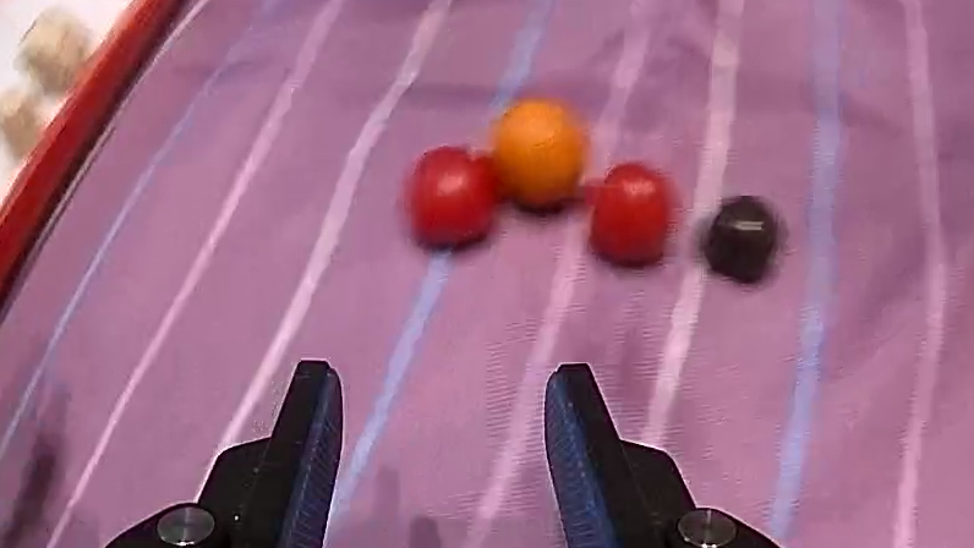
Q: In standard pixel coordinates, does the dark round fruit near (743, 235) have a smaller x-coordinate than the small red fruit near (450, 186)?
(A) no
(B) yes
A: A
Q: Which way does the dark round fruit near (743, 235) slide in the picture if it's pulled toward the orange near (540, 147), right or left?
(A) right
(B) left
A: B
